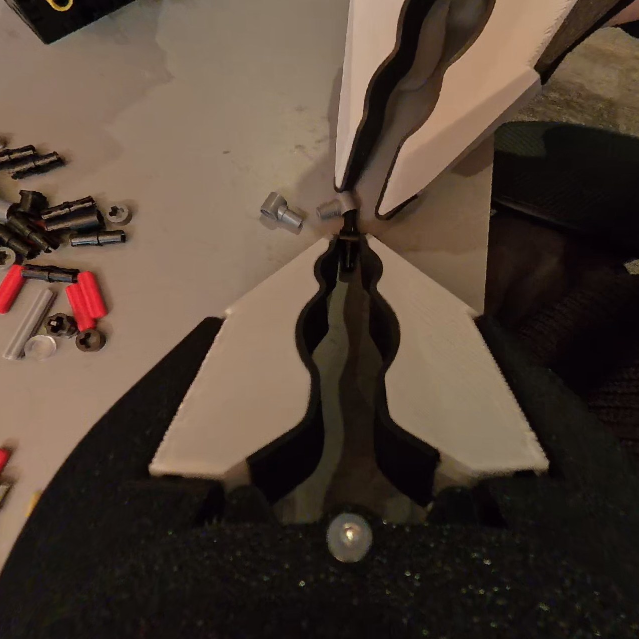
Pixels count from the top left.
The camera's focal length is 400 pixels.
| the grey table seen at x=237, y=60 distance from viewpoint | 16.1cm. |
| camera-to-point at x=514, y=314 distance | 26.7cm. |
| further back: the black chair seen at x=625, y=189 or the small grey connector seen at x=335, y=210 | The black chair. |
